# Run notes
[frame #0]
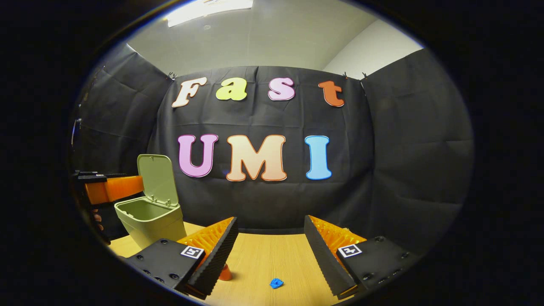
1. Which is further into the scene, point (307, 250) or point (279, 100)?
point (279, 100)
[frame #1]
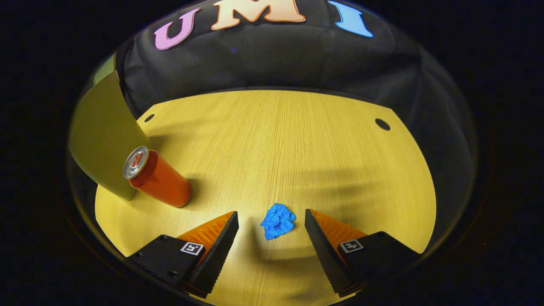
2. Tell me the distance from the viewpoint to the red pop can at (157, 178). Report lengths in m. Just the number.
0.12
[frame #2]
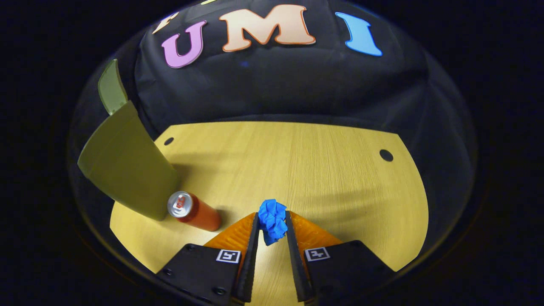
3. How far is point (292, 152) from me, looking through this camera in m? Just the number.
0.35
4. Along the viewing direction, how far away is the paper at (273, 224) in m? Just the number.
0.12
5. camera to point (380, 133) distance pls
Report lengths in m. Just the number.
0.36
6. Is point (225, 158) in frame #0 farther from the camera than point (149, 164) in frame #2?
Yes
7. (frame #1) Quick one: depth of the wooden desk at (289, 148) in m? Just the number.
0.23
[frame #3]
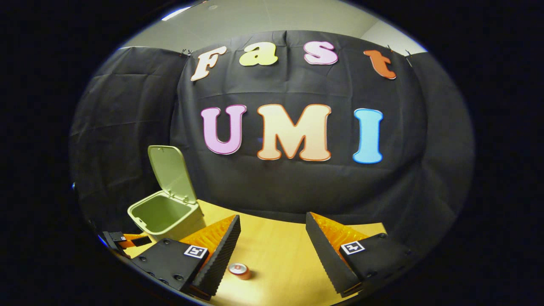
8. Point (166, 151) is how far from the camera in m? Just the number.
0.27
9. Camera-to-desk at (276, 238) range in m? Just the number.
0.56
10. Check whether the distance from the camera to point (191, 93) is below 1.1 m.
Yes
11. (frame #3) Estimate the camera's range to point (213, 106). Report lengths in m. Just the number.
0.64
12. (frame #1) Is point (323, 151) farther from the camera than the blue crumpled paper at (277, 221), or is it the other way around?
point (323, 151)
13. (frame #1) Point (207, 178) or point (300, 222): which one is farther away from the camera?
point (207, 178)
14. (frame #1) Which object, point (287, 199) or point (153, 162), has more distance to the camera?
point (287, 199)
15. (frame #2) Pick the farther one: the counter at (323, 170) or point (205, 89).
point (205, 89)
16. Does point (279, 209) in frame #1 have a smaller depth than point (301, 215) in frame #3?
Yes
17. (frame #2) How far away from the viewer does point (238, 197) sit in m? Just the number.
0.28
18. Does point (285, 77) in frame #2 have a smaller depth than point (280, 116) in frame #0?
Yes
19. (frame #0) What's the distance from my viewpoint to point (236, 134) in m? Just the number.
0.82
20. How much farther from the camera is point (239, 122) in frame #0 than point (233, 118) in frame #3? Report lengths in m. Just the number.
0.20
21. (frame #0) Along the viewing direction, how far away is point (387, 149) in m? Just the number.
0.70
